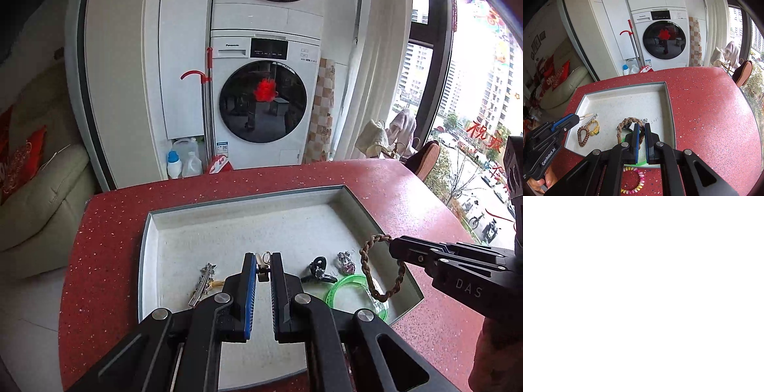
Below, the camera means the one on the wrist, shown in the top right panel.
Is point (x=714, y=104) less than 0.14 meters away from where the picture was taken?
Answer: No
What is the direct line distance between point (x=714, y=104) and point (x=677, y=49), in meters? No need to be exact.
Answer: I get 0.97 meters.
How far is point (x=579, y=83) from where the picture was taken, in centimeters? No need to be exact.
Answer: Around 79 centimeters.
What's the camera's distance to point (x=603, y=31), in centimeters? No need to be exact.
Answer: Around 61 centimeters.
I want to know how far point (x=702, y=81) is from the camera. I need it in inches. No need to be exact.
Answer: The camera is 10 inches from point (x=702, y=81).
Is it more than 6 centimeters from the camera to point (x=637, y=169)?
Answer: Yes
